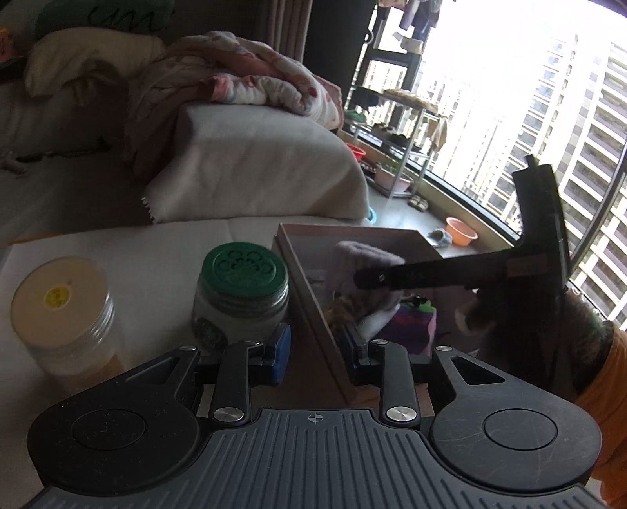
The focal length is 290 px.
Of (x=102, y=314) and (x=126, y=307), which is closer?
(x=102, y=314)

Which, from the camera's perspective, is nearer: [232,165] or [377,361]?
[377,361]

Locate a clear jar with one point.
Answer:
(62, 309)

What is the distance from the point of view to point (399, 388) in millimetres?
71

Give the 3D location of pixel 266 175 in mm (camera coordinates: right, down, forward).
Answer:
(-66, -113, 386)

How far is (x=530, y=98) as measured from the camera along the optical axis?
148.6cm

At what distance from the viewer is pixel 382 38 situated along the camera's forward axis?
2.348m

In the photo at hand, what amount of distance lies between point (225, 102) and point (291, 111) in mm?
129

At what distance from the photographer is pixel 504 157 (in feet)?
5.942

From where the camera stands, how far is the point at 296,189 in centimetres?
42.0

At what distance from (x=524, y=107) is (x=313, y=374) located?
2389mm

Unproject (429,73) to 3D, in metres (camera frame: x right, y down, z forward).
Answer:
(1.020, -1.654, 2.093)

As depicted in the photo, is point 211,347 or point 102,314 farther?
point 211,347

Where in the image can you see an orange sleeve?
(607, 383)

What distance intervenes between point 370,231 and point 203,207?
0.221 metres

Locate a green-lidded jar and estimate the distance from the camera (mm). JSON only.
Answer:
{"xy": [243, 289], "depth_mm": 199}

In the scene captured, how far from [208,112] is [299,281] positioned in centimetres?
31.1

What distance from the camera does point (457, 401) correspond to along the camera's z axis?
62 mm

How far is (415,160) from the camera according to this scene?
2217 millimetres

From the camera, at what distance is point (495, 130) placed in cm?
181.2
